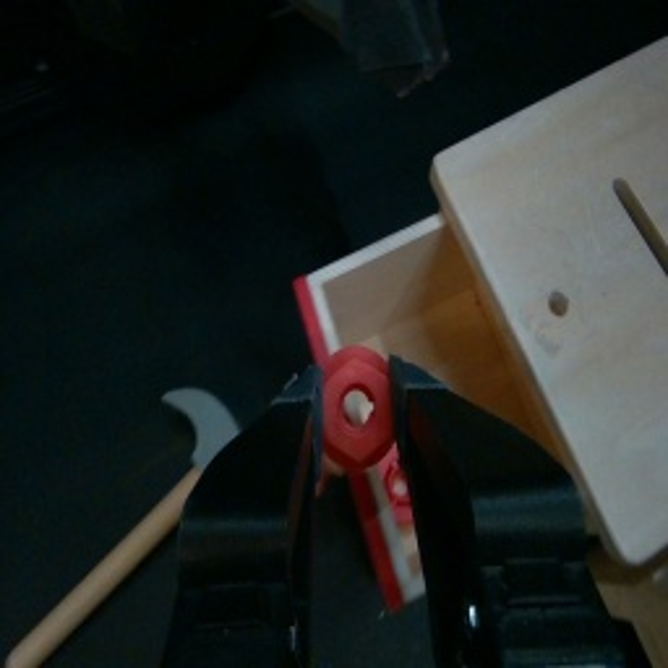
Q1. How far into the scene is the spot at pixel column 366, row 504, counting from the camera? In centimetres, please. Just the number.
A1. 16.7

